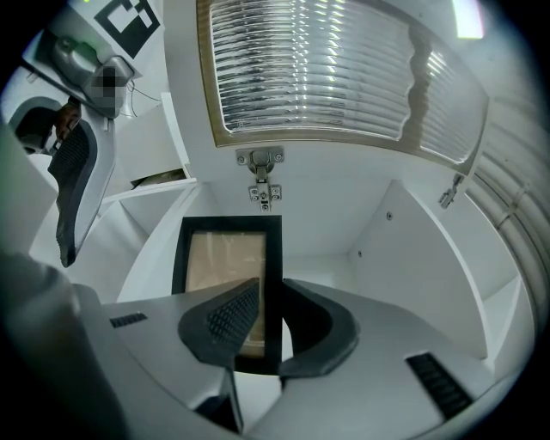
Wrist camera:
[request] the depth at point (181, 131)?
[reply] Approximately 12.8 cm
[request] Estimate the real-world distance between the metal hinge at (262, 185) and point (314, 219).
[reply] Approximately 12.2 cm
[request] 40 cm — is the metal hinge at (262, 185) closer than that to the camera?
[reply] Yes
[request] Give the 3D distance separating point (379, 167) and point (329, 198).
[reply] Approximately 9.2 cm
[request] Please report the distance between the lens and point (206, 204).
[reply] Approximately 18.3 cm
